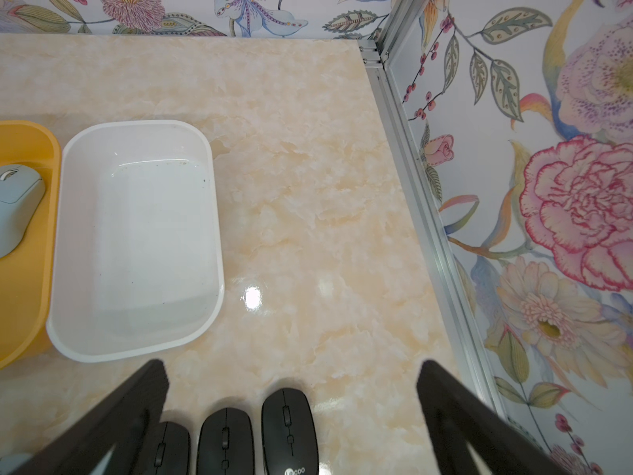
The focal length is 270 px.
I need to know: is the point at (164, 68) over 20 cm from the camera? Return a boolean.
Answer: True
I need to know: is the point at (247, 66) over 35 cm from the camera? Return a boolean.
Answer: True
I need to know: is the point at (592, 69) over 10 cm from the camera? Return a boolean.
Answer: True
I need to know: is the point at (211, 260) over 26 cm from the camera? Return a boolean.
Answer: True
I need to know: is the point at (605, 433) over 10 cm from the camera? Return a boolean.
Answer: True
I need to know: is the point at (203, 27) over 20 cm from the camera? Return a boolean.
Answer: True
